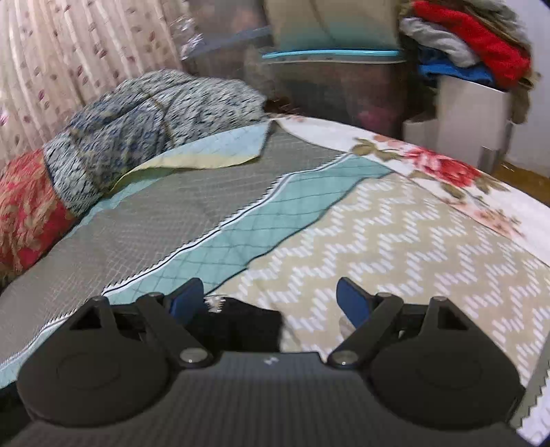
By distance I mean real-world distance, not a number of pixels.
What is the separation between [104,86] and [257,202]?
40.50 inches

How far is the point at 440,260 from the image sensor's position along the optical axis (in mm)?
193

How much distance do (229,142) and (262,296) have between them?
348 mm

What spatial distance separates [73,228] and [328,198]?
521mm

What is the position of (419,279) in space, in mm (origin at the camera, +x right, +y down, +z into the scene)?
(128, 48, 187)

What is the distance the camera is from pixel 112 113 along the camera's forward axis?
1.679 feet

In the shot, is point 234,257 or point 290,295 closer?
point 290,295

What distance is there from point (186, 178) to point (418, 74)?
483 mm

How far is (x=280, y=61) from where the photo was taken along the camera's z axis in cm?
57.6

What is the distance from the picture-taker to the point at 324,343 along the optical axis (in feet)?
0.562

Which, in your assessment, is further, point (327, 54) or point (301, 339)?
point (327, 54)

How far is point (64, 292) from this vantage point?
0.954ft

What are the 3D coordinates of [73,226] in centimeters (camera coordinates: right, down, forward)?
(-43.1, 1.0, 44.7)

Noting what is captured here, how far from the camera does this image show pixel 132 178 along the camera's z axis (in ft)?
1.668

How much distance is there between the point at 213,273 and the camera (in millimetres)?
261

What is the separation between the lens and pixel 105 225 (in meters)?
0.406

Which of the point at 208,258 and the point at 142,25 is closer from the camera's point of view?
the point at 208,258

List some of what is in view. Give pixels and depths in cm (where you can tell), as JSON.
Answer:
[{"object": "black pants", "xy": [241, 327]}, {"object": "blue-grey patterned cloth", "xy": [144, 117], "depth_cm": 51.4}]
